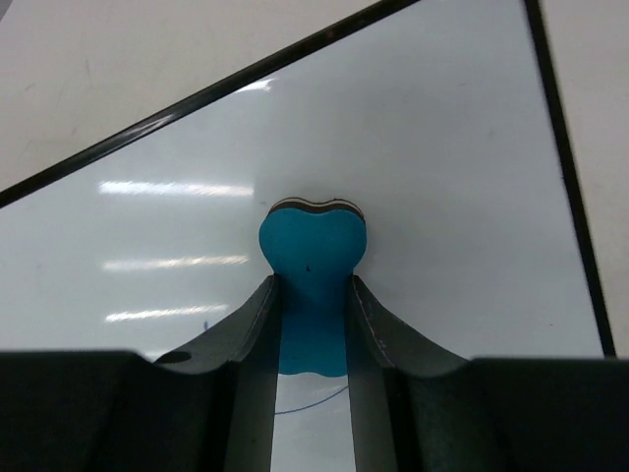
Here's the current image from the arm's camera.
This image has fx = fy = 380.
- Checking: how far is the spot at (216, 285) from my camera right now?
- 17.7 cm
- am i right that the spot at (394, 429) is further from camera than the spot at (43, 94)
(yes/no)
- No
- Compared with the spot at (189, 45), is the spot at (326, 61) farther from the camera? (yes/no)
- No
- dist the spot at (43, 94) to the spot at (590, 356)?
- 52.3 cm
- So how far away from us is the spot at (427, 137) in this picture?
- 15.6 cm
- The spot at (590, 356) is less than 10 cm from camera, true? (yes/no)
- No
